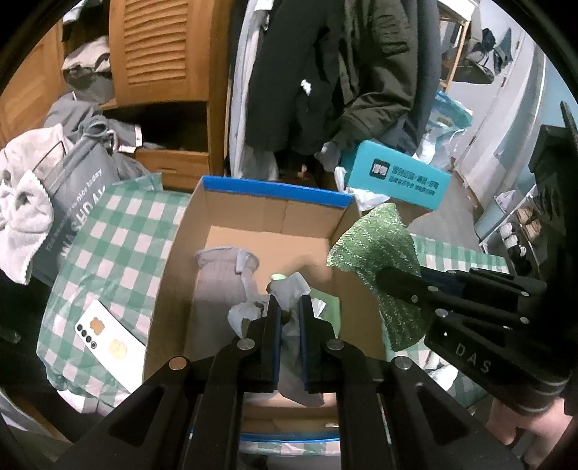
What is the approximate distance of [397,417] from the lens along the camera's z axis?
0.153 ft

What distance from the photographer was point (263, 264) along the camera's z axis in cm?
35.2

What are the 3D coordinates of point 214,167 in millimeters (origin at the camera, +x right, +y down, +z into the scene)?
(-277, -287, 774)

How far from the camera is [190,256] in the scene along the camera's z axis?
0.280 metres

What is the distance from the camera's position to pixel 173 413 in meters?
0.043

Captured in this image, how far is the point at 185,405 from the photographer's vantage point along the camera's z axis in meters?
0.051

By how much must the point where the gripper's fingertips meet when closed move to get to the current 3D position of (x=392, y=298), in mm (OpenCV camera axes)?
(79, 6, 18)

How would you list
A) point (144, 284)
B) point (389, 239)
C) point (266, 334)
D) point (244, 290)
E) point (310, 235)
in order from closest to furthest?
point (266, 334)
point (389, 239)
point (244, 290)
point (144, 284)
point (310, 235)

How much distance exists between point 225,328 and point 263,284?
105 mm

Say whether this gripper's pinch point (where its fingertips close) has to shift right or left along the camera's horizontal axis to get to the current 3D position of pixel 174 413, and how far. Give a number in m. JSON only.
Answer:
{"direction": "left", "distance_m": 0.033}

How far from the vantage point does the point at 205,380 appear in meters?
0.062

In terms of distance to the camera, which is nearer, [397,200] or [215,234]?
[215,234]

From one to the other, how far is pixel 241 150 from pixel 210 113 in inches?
6.56

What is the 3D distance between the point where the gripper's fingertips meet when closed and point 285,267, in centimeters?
22.5

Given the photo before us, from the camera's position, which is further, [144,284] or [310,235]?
[310,235]

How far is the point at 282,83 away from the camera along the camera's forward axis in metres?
0.438

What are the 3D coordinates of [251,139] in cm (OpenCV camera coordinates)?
(-9.7, -28.0, 54.5)

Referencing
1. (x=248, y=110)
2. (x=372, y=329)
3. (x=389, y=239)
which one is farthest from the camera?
(x=248, y=110)

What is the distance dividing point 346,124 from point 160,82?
586 mm

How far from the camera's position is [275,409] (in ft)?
0.761

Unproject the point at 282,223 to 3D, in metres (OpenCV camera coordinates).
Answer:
(-0.009, -0.034, 0.365)

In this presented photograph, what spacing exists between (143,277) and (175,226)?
110 millimetres

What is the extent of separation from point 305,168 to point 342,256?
82.8 cm

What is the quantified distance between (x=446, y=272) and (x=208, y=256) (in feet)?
0.865

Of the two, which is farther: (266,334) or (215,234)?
(215,234)

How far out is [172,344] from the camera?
0.706 ft

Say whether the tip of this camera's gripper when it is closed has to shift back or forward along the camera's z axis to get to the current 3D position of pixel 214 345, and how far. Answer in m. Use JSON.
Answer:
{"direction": "forward", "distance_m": 0.101}
